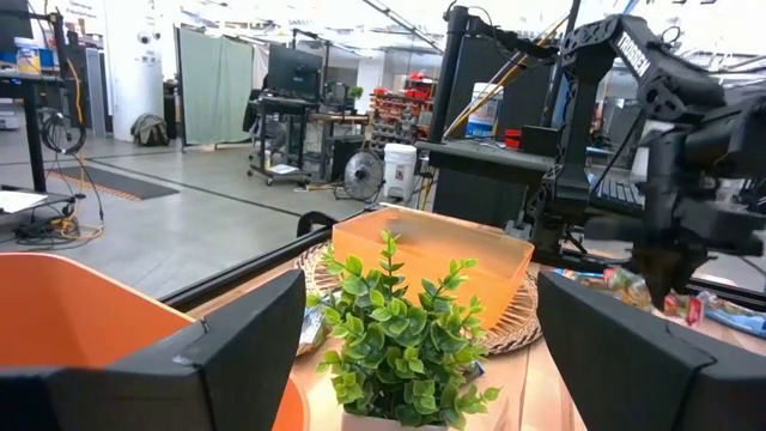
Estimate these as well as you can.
* **the plant located at x=408, y=353 from gripper fingertips:** 0.120 meters
